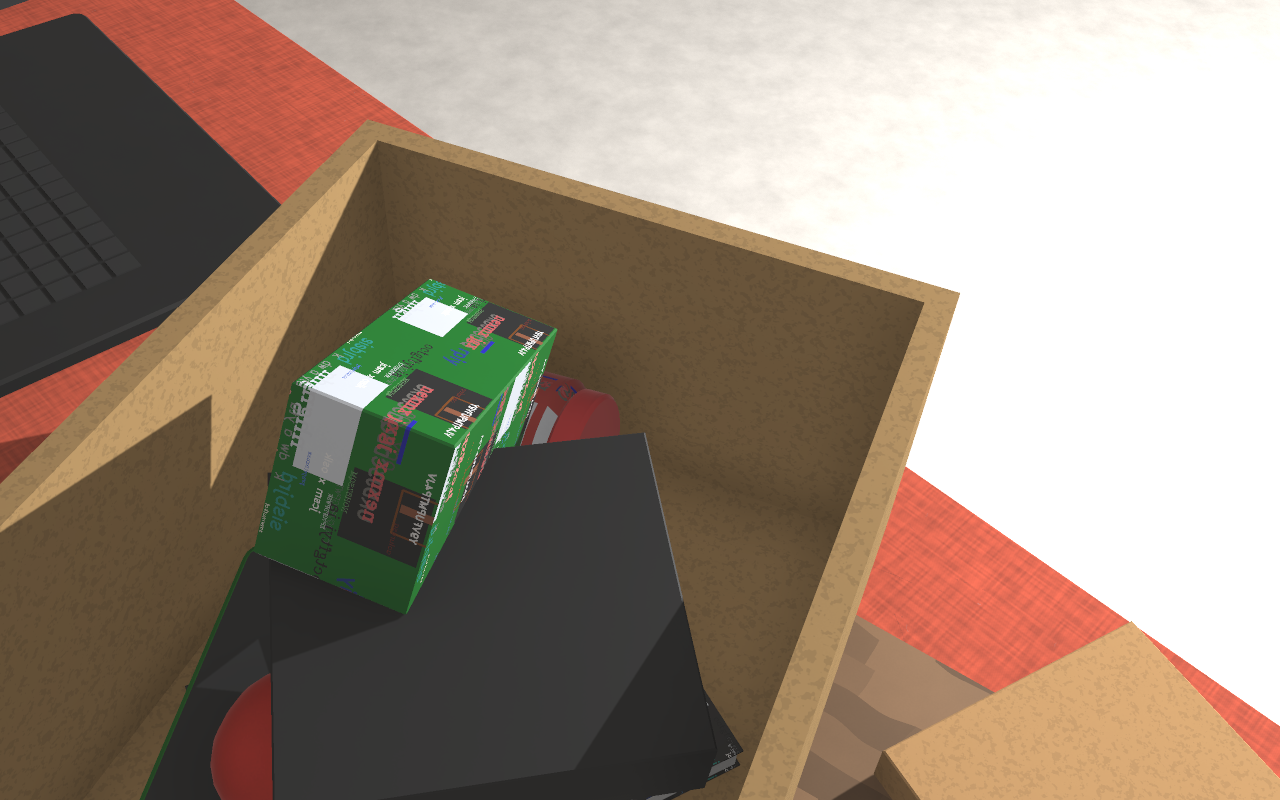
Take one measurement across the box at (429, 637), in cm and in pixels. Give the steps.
Real span ≈ 15.0 cm
Opposite edges: (270, 655), (685, 610)
Span in pixels = √((685 − 270)² + (655 − 610)²) = 417 px
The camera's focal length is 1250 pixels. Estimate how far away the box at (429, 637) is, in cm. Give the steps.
Distance = focal length × real span / span in pixels = 1250 × 15.0 / 417 = 45.0 cm
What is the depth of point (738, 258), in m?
0.573
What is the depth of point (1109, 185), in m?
2.059
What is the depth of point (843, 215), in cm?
196.7
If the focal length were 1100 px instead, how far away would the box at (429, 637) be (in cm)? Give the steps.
Distance = focal length × real span / span in pixels = 1100 × 15.0 / 417 = 39.6 cm
